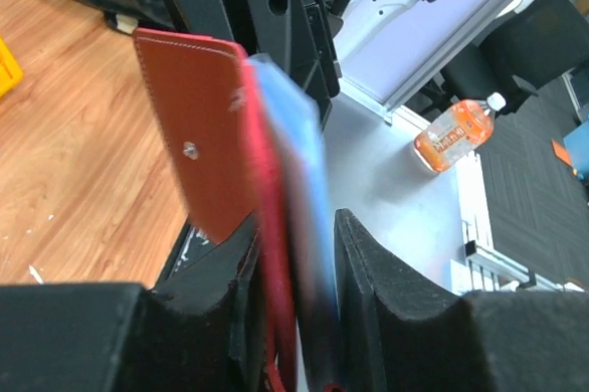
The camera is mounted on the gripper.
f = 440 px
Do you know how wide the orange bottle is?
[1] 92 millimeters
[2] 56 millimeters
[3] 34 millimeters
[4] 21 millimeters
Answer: 1
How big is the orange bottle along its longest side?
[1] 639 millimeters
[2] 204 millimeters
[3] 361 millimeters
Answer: 2
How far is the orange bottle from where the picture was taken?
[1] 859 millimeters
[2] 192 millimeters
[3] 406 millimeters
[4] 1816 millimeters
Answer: 1
